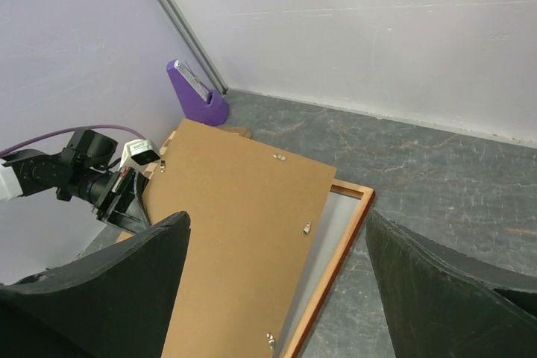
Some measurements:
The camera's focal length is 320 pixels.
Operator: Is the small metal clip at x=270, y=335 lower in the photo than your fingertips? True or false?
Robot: True.
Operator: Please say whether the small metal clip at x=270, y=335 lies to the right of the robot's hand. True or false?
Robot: False.
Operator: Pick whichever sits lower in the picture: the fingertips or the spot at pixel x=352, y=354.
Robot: The spot at pixel x=352, y=354.
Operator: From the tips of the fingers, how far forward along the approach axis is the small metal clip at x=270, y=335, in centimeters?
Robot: Roughly 4.1 cm.
